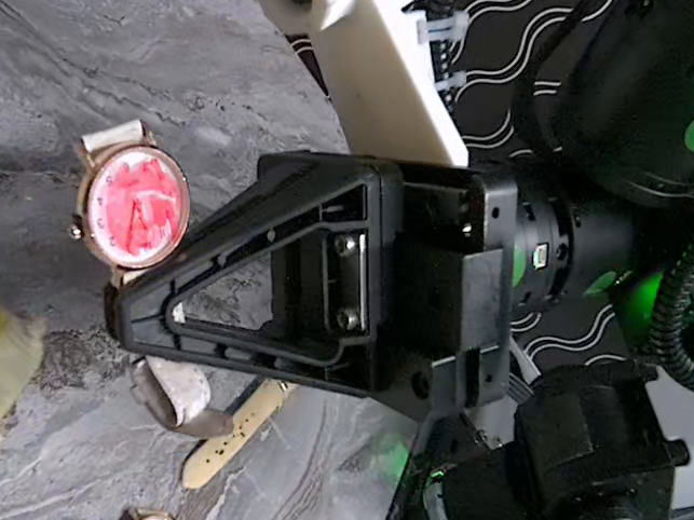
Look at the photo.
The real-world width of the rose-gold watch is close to 0.029 m.
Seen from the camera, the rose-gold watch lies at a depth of 0.187 m.
